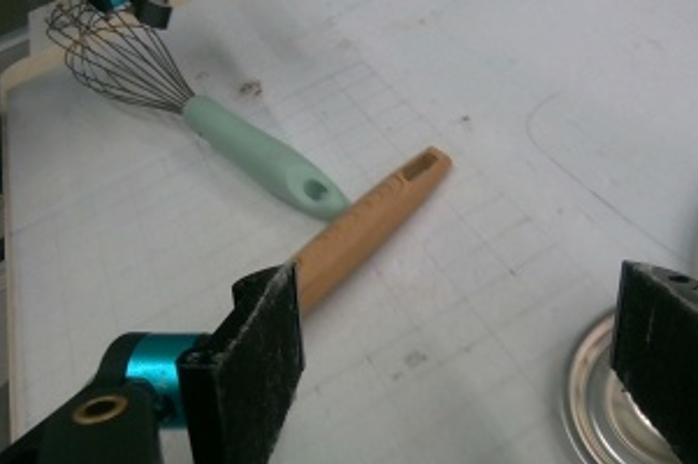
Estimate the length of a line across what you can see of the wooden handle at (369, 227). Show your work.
Physical size ≈ 2.2 cm
Endpoints: (350, 207), (383, 242)
Size in pixels = √((383 - 350)² + (242 - 207)²) = 48 px
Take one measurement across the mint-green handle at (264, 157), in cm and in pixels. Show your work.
Physical size ≈ 2.3 cm
Endpoints: (251, 175), (278, 140)
Size in pixels = √((278 - 251)² + (175 - 140)²) = 44 px
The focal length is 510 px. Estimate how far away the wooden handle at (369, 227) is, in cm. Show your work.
Depth = focal length × physical size / size in pixels = 510 × 2.2 / 48 = 23.4 cm
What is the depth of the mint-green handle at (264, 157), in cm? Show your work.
Depth = focal length × physical size / size in pixels = 510 × 2.3 / 44 = 26.7 cm
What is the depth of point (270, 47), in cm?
36.8
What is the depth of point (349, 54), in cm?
34.2
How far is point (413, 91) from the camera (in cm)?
30.3
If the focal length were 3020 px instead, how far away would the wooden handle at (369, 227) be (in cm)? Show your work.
Depth = focal length × physical size / size in pixels = 3020 × 2.2 / 48 = 138.4 cm
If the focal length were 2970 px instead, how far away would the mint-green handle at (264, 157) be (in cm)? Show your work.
Depth = focal length × physical size / size in pixels = 2970 × 2.3 / 44 = 155.2 cm
